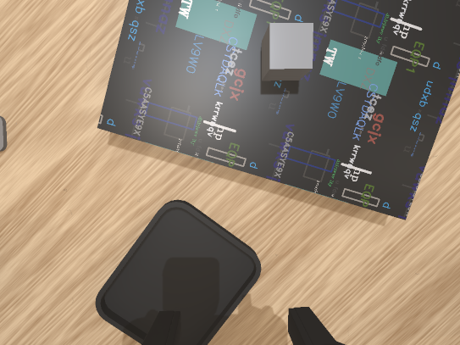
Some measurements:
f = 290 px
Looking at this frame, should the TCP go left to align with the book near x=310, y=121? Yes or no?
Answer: no
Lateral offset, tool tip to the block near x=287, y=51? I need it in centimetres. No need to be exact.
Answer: right: 3 centimetres
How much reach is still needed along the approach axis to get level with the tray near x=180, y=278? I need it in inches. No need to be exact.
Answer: ~5 inches
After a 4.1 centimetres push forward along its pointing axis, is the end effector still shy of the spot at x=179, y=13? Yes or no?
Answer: yes
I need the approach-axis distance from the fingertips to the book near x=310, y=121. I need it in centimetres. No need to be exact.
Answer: ~10 centimetres
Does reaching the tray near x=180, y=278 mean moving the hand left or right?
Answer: left
